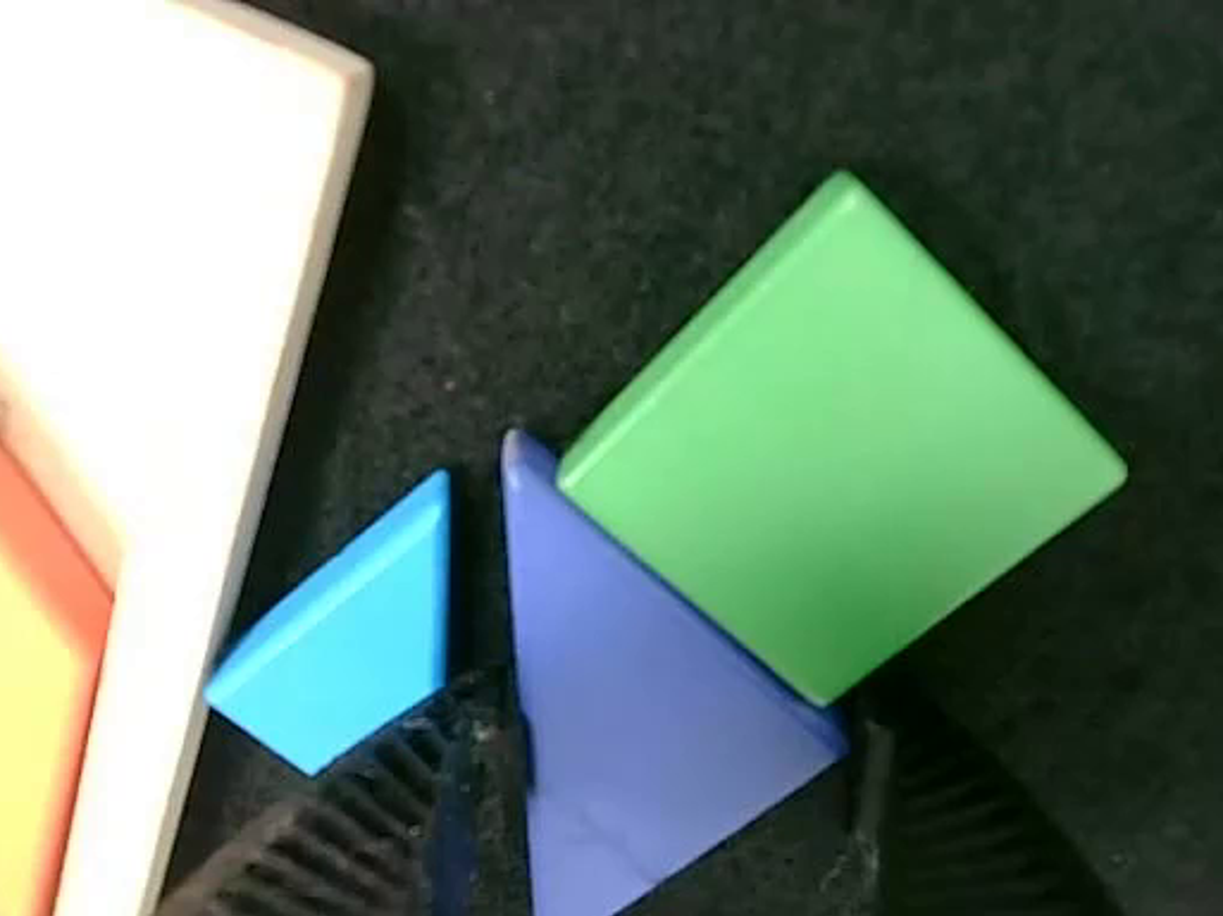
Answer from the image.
For the green square at (837, 454), is its width over 2 cm? Reply YES or NO.
YES

